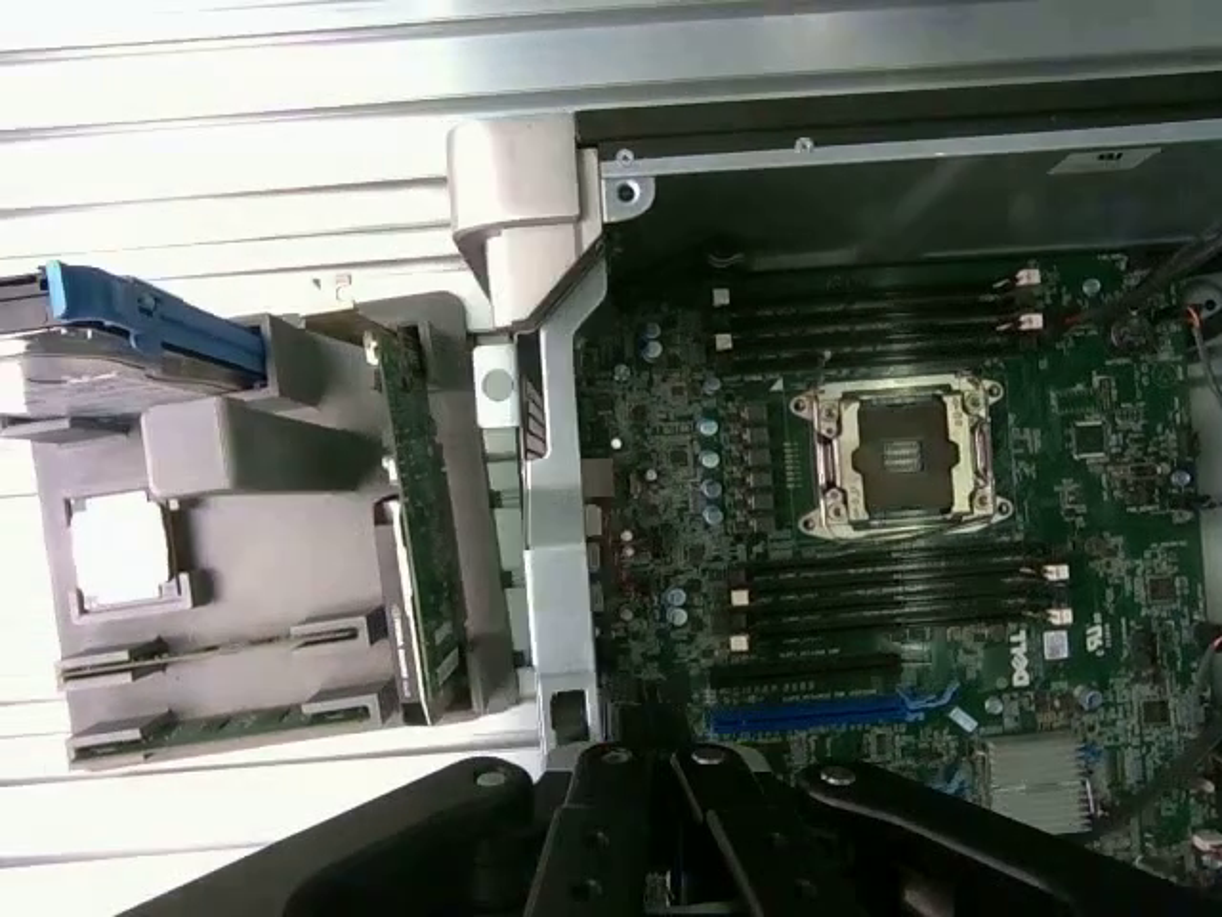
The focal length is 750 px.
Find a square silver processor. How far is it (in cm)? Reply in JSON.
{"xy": [902, 449], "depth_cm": 35.5}
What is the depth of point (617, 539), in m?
0.351
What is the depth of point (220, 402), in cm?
22.9
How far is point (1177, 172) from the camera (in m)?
0.267
